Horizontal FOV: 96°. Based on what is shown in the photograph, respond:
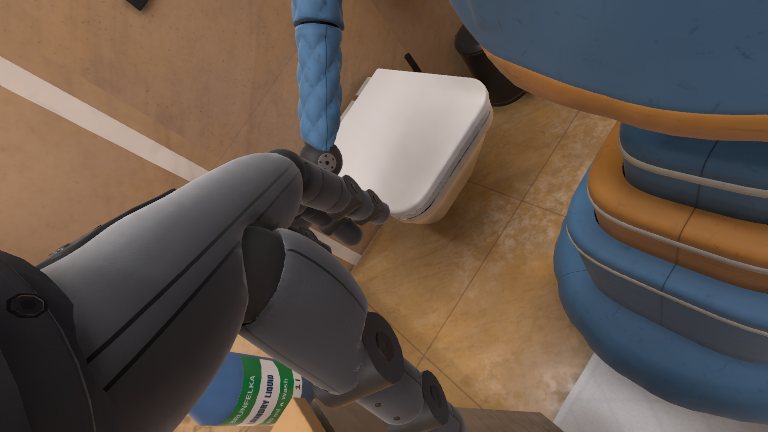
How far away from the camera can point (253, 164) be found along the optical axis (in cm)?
10.8

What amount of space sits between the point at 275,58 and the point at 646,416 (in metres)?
1.255

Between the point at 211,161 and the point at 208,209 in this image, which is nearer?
the point at 208,209

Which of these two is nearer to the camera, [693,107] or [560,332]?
[693,107]

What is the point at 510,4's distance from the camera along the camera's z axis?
24.5 cm

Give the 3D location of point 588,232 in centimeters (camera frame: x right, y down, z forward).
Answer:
(32.3, 2.6, 54.9)

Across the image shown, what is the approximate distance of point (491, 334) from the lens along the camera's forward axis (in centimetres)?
102.8

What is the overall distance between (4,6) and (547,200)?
4.420 feet

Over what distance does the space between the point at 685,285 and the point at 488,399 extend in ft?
2.175

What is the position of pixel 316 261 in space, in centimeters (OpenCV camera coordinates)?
(-1.7, 1.2, 9.0)

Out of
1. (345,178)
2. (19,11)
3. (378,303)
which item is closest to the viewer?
(345,178)

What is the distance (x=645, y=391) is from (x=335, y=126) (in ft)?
2.887

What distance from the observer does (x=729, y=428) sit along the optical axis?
0.684 meters

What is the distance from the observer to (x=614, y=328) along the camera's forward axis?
70.3 cm

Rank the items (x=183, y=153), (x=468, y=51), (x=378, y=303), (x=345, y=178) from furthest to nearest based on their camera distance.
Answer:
(x=378, y=303) > (x=468, y=51) > (x=183, y=153) > (x=345, y=178)

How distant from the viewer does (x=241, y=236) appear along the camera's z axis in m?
0.081

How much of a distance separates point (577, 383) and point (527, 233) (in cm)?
43.2

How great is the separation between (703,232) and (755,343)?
0.228m

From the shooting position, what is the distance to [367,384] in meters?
0.100

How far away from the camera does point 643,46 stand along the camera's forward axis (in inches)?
7.52

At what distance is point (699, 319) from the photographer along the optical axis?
49.7 cm

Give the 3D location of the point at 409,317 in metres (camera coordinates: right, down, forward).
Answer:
(0.089, 0.353, 1.208)

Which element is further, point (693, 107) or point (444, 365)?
point (444, 365)
